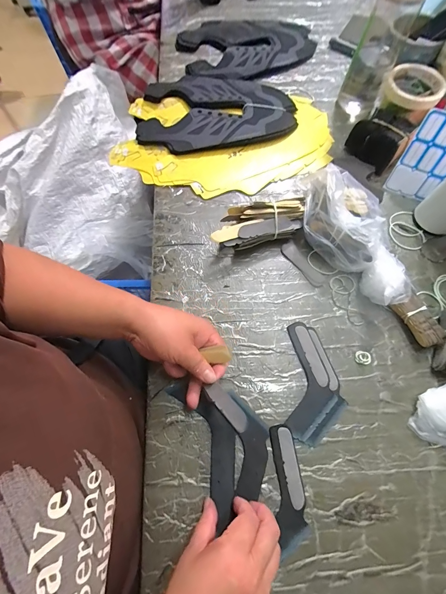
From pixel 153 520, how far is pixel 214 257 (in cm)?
33.8

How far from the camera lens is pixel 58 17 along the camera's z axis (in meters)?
0.701

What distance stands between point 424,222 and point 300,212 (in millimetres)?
205

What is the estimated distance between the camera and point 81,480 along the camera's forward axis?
212 millimetres

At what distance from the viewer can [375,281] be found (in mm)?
372

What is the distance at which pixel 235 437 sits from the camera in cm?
33.8

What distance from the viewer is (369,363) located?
373 millimetres

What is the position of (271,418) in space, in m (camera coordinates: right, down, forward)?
(0.060, 0.152, 0.347)

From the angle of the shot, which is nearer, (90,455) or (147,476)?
(90,455)

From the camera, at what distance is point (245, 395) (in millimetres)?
359

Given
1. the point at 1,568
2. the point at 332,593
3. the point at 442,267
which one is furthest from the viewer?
the point at 442,267

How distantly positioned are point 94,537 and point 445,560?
35.8cm

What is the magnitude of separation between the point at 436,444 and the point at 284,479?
190mm

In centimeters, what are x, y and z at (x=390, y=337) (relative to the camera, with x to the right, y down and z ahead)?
(23.2, 5.7, 38.6)

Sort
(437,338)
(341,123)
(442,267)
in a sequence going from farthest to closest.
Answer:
(341,123) > (442,267) > (437,338)

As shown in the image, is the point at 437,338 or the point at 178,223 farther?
the point at 178,223

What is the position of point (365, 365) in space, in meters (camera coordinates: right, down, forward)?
(0.191, 0.092, 0.373)

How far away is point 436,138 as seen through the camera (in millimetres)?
414

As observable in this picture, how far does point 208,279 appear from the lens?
418mm

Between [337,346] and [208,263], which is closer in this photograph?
[337,346]

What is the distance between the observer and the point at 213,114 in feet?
1.679

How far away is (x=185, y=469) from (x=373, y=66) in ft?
2.320

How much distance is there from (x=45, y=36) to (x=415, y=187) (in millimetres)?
2287
